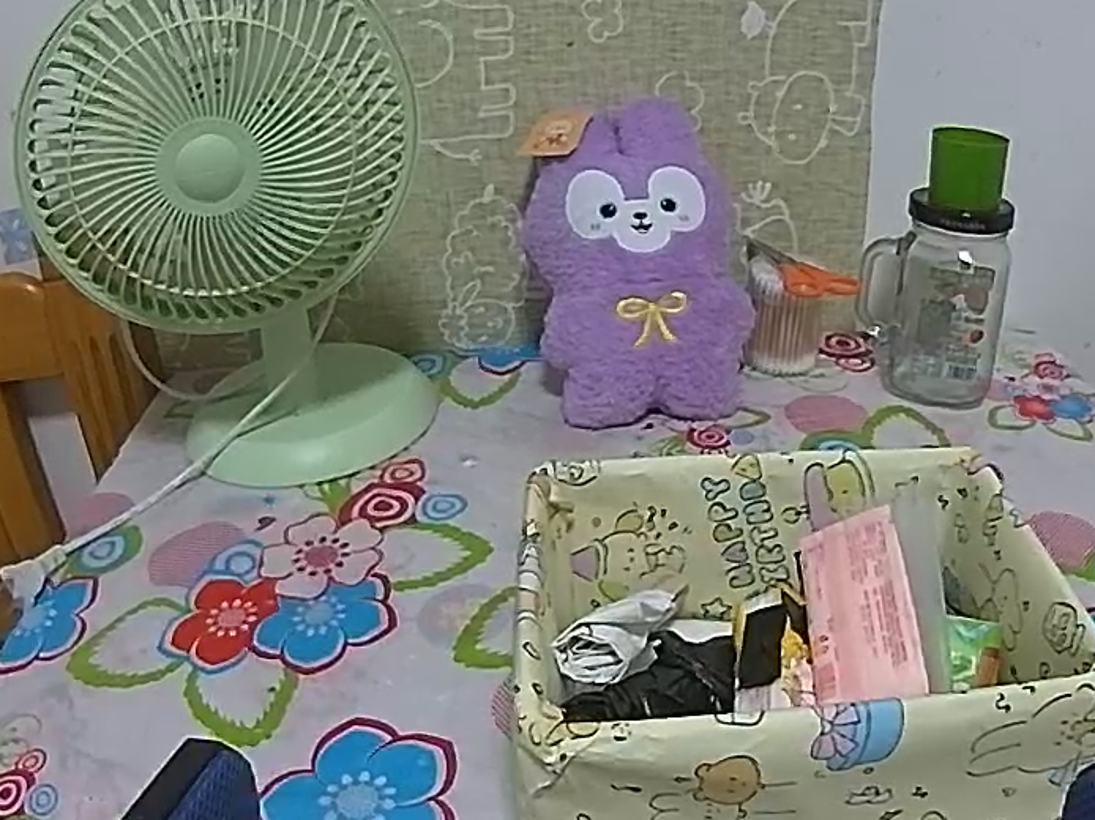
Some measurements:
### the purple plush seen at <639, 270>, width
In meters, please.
0.125 m

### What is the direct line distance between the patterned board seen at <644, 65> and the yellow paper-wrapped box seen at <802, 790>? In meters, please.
0.525 m

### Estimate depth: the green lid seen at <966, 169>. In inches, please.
22.6 in

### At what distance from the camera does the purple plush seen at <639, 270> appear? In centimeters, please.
59.7 cm

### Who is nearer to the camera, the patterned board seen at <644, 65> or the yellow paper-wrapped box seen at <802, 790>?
The yellow paper-wrapped box

